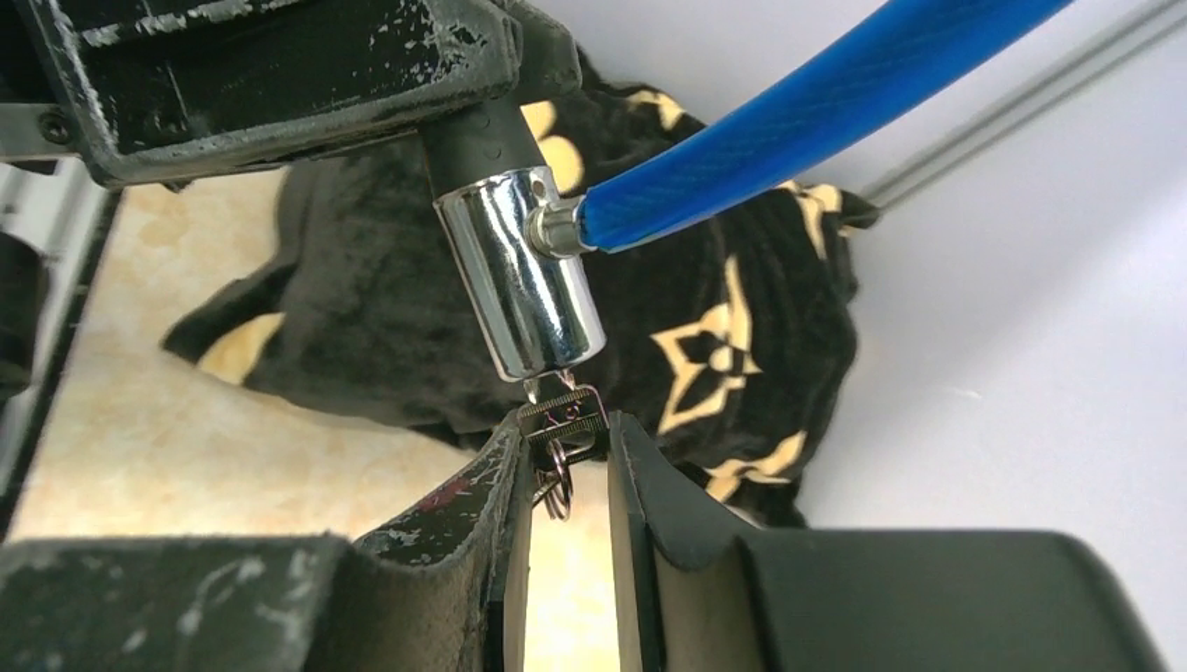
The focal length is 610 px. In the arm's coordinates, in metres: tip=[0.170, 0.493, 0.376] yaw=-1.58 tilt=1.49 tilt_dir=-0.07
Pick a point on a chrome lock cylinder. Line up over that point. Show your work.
Chrome lock cylinder: pixel (525, 273)
Where the gripper would land: (241, 624)
Error right in the image: about -0.034 m (as if seen from straight overhead; perspective puts the point's pixel right of the landing spot)
Error up in the image: about 0.011 m
Image right, in the arm's axes = (cos(yaw), sin(yaw)) = (cos(-1.58), sin(-1.58)) = (-0.009, -1.000)
Image up, in the arm's axes = (-sin(yaw), cos(yaw)) = (1.000, -0.009)
Move = error right * image right + error up * image up = -0.034 * (-0.009, -1.000) + 0.011 * (1.000, -0.009) = (0.011, 0.034) m
Target = tip + move = (0.170, 0.493) + (0.011, 0.034) = (0.181, 0.527) m
Distance to move = sqrt(0.011^2 + 0.034^2) = 0.036 m
Lined up already (within 0.02 m)? 0.036 >= 0.02, so no
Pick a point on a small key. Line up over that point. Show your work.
Small key: pixel (563, 415)
Where the gripper would land: (241, 624)
Error right in the image: about -0.011 m (as if seen from straight overhead; perspective puts the point's pixel right of the landing spot)
Error up in the image: about -0.005 m (as if seen from straight overhead; perspective puts the point's pixel above the landing spot)
Image right, in the arm's axes = (cos(yaw), sin(yaw)) = (cos(-1.58), sin(-1.58)) = (-0.009, -1.000)
Image up, in the arm's axes = (-sin(yaw), cos(yaw)) = (1.000, -0.009)
Move = error right * image right + error up * image up = -0.011 * (-0.009, -1.000) + (-0.005) * (1.000, -0.009) = (-0.005, 0.011) m
Target = tip + move = (0.170, 0.493) + (-0.005, 0.011) = (0.165, 0.504) m
Distance to move = sqrt((-0.005)^2 + 0.011^2) = 0.012 m
Lined up already (within 0.02 m)? 0.012 < 0.02, so yes
